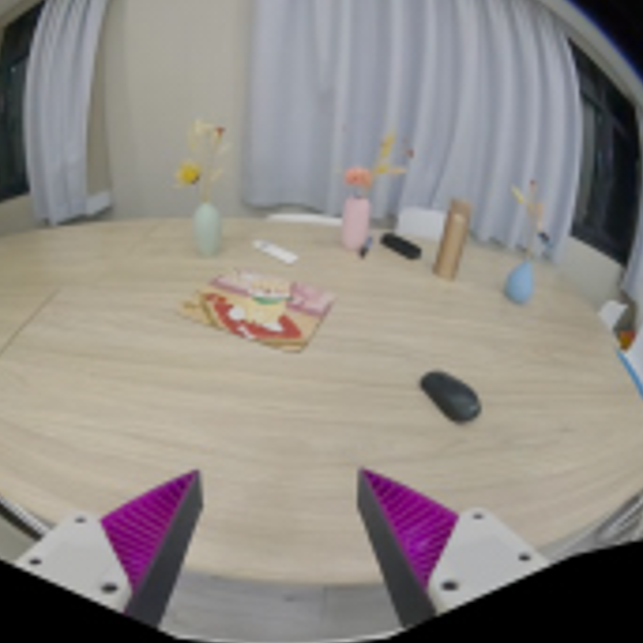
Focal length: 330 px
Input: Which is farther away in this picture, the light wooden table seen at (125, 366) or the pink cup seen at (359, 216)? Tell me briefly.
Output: The pink cup, I'd say.
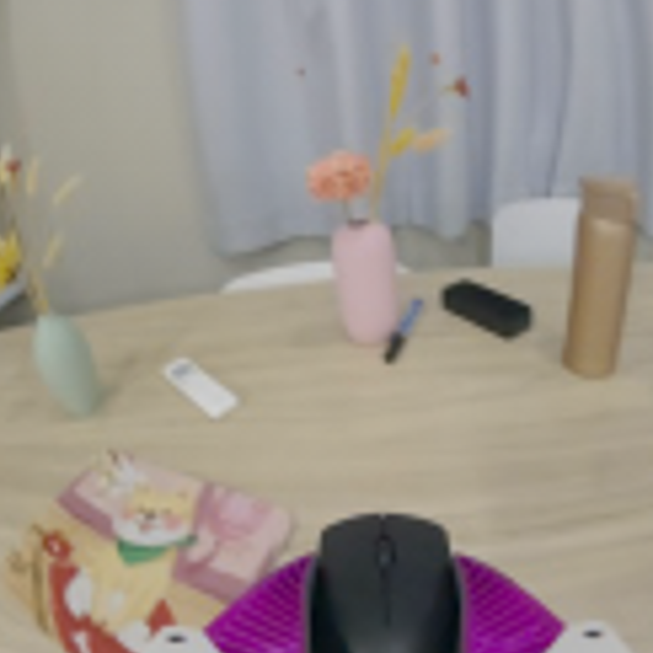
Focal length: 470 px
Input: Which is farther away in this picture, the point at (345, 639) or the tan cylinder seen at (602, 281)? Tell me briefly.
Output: The tan cylinder seen at (602, 281), I'd say.
